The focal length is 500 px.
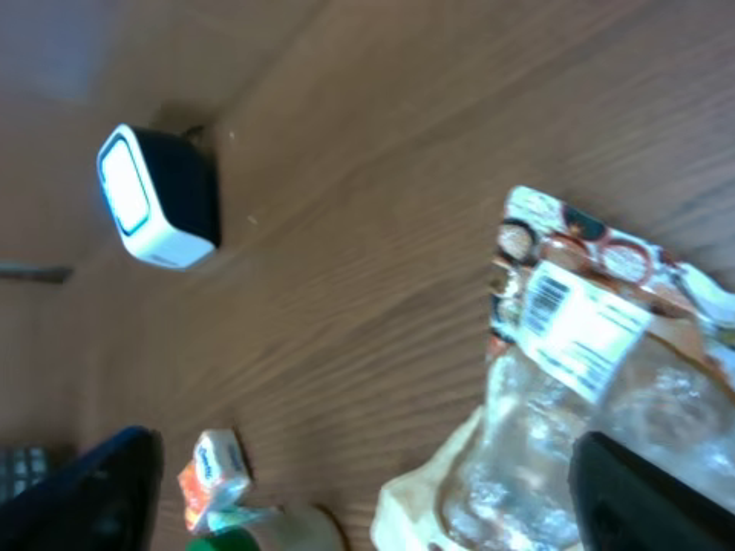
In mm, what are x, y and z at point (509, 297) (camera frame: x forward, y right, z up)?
(221, 64, -10)

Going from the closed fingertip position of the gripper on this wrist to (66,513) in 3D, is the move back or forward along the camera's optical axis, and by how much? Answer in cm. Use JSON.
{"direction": "back", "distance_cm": 2.7}

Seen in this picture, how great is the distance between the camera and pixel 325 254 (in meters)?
0.36

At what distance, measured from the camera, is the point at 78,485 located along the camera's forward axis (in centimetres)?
7.1

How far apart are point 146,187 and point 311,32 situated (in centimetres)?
19.6

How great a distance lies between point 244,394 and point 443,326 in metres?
0.22

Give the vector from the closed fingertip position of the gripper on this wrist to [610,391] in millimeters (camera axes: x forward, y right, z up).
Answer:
(88, 89, -9)

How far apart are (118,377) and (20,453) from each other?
0.20 metres

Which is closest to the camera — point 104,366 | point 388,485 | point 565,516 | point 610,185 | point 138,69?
point 565,516

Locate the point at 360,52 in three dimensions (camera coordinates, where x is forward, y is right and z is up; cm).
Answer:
(35.2, -0.5, 15.9)

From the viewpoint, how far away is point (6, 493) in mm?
661

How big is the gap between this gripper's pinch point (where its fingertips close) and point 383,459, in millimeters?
220

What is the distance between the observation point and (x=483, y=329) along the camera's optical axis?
0.849 feet

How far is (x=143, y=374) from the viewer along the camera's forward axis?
0.59 meters

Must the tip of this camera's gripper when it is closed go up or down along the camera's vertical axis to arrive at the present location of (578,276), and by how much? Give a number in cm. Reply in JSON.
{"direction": "up", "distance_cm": 3.4}

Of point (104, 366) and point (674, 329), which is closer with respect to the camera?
point (674, 329)

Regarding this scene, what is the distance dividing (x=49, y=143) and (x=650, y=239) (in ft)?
1.89

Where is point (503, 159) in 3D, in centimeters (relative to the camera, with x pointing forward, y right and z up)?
(25.9, 7.1, 6.1)

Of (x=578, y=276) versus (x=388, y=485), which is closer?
(x=578, y=276)

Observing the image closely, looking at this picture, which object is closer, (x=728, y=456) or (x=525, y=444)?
(x=728, y=456)

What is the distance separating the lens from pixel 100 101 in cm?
47.7

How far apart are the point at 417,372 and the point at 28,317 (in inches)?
43.44

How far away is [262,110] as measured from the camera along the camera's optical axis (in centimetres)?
44.4

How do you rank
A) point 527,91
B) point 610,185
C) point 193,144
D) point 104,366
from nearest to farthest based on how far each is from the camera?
point 610,185 → point 527,91 → point 193,144 → point 104,366

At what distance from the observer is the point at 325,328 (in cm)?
35.2

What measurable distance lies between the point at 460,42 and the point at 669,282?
18.7 centimetres

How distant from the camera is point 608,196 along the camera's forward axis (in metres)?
0.22
